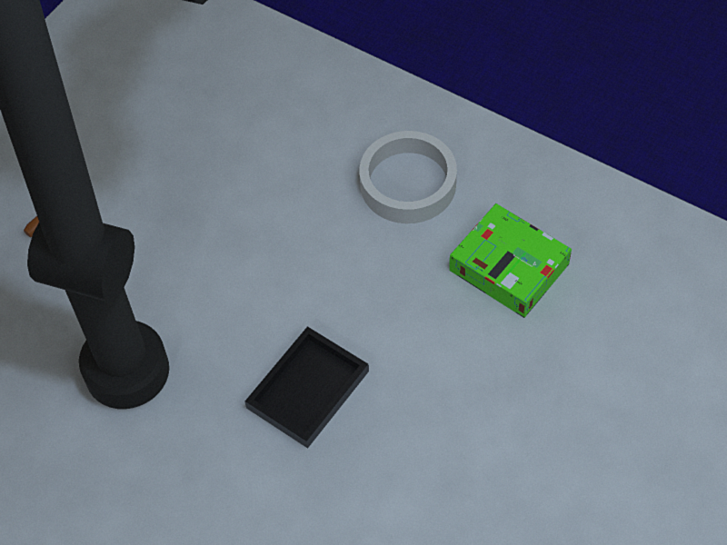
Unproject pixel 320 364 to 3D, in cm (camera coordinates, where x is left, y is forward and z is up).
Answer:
(3.9, 120.9, -8.3)

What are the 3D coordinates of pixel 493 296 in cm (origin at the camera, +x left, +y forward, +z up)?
(-12.0, 123.8, -2.2)

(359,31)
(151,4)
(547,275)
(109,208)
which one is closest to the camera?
(547,275)

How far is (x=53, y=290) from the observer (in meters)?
1.264

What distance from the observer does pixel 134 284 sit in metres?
1.264

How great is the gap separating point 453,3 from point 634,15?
30.9 cm

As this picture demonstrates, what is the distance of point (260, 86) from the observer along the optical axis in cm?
138.7

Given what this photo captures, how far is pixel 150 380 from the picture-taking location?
117.4cm

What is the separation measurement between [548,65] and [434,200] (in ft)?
3.357

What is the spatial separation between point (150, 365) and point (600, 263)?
425mm

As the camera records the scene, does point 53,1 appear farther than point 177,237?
Yes

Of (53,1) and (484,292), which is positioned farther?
(53,1)

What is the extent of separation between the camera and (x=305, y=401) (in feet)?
3.904

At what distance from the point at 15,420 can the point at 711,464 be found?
607mm

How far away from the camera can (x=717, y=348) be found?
120.7 centimetres

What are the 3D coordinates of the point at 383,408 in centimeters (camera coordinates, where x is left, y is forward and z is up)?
(-1.8, 118.7, -12.0)

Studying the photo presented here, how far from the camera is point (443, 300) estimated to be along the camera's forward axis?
124.4 cm

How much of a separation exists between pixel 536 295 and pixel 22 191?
1.689ft

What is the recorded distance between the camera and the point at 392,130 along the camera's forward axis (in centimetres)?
135.1

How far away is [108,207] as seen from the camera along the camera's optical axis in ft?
4.306

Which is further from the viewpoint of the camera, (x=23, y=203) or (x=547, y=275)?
(x=23, y=203)

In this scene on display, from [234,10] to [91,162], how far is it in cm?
23.9

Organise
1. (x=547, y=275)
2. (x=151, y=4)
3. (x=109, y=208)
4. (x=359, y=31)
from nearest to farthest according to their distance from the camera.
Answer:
1. (x=547, y=275)
2. (x=109, y=208)
3. (x=151, y=4)
4. (x=359, y=31)
